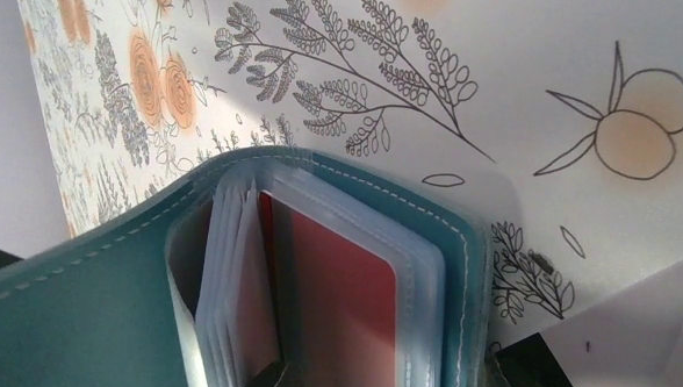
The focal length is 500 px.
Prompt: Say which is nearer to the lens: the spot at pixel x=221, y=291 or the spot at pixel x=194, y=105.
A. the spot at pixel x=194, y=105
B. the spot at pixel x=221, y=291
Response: B

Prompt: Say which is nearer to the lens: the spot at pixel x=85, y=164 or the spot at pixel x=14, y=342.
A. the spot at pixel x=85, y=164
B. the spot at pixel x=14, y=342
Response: B

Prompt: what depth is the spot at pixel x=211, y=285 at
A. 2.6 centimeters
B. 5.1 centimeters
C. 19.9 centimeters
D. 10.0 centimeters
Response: D

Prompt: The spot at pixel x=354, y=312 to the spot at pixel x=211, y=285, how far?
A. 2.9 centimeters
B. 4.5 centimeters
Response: A

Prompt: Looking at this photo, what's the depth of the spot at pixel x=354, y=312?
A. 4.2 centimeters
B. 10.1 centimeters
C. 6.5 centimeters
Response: B

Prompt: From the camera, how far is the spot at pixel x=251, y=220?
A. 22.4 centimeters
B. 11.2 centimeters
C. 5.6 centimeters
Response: B

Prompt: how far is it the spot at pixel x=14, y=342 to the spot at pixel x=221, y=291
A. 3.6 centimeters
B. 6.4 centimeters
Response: A

